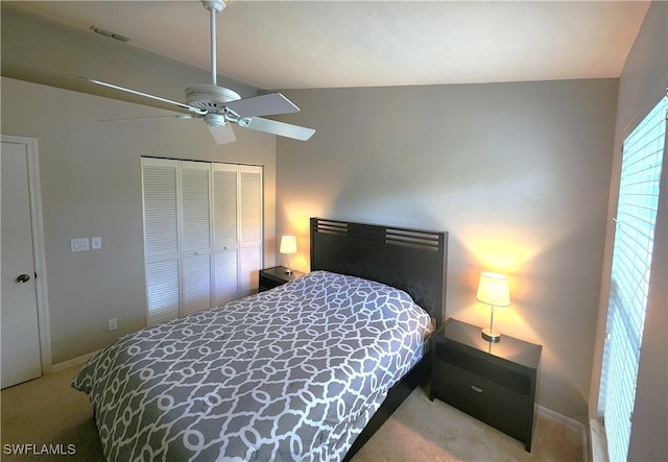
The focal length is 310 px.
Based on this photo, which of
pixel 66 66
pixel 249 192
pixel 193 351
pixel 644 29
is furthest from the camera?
pixel 249 192

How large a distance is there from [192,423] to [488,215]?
8.09 ft

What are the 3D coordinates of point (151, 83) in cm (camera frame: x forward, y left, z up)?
(314, 184, 148)

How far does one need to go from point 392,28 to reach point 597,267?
6.89 ft

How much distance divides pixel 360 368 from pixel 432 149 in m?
1.97

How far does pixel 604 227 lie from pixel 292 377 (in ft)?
7.50

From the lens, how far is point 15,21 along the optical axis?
2.43 m

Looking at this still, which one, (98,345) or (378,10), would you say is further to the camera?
(98,345)

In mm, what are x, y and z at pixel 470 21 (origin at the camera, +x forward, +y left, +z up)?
(1654, -723, 1114)

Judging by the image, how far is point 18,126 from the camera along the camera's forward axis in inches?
94.7

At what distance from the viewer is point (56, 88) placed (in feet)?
8.43

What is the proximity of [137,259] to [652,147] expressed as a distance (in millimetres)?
3807

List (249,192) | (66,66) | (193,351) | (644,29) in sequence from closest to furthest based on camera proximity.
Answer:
(644,29) < (193,351) < (66,66) < (249,192)

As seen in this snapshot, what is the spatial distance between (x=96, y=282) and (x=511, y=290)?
12.1 feet

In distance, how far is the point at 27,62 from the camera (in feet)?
8.29

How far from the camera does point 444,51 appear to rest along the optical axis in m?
2.04

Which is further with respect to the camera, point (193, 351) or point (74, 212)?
point (74, 212)

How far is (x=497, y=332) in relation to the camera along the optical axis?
2.58 m

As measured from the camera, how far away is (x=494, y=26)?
65.8 inches

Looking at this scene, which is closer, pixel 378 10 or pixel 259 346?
pixel 378 10

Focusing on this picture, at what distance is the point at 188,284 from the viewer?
11.8 ft

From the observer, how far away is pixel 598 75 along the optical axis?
81.4 inches

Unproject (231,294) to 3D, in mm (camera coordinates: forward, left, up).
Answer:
(4043, 1334, -826)
